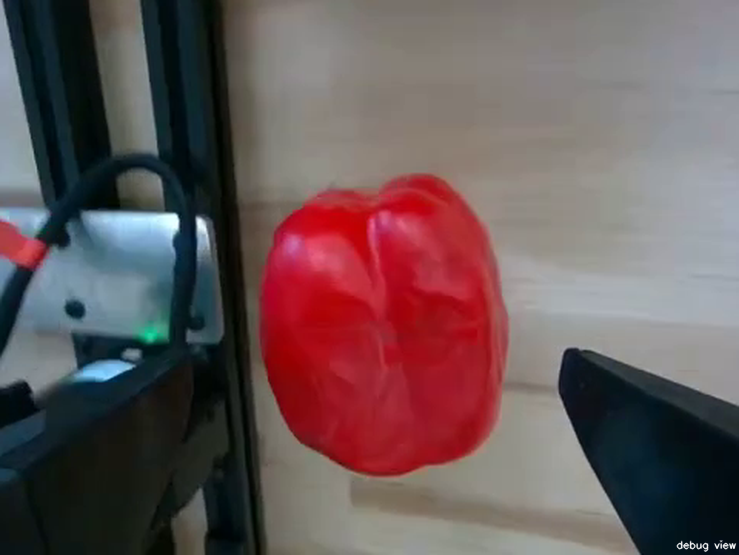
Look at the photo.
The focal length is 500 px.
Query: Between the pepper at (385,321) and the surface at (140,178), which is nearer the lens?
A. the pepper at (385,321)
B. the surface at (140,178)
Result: A. the pepper at (385,321)
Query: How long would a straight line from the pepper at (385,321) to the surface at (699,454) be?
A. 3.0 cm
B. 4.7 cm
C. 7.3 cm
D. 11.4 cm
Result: C. 7.3 cm
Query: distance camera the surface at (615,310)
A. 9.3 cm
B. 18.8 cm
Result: B. 18.8 cm
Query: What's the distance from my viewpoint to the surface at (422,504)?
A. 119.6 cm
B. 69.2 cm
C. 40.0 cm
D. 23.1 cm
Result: D. 23.1 cm
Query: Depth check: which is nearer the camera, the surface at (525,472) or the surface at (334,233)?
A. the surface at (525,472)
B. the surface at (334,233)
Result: B. the surface at (334,233)
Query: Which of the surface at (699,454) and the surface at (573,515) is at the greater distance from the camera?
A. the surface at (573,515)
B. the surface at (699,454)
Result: A. the surface at (573,515)
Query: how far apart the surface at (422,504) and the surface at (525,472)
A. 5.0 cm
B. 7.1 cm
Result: A. 5.0 cm
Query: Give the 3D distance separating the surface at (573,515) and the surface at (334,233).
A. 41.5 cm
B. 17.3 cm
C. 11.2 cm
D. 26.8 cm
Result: B. 17.3 cm
